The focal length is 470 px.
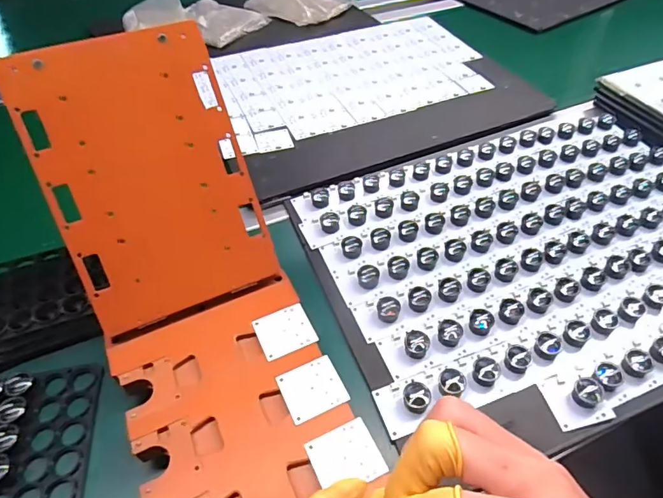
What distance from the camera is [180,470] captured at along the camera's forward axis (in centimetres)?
34.2

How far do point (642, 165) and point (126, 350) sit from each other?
2.090ft

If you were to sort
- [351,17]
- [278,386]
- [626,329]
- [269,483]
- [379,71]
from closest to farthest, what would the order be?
[269,483] < [278,386] < [626,329] < [379,71] < [351,17]

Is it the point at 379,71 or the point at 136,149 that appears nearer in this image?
the point at 136,149

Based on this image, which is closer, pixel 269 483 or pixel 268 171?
pixel 269 483

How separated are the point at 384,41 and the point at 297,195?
0.411 metres

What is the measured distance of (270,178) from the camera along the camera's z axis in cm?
59.5

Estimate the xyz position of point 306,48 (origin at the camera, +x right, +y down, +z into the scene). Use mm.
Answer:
(-44, -346, 801)

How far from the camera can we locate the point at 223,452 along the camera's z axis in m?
0.351

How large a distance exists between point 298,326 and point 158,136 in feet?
0.680

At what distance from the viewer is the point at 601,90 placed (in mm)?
686

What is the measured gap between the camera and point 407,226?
0.517 meters

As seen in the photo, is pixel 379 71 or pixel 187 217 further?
pixel 379 71

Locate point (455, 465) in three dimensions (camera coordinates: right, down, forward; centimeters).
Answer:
(4.7, 8.3, 17.8)

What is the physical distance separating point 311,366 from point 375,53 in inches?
23.75

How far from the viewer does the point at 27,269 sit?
1.598ft

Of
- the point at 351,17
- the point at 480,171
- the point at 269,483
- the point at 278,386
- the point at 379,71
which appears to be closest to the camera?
the point at 269,483

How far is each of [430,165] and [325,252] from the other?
19.1 cm

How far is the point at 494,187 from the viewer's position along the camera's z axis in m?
0.582

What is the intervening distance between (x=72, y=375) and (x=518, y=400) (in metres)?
0.395

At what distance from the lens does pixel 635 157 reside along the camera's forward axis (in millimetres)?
594

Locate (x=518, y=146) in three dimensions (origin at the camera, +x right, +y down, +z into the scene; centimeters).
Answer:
(25.4, -13.9, 62.9)

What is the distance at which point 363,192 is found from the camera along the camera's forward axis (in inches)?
22.66
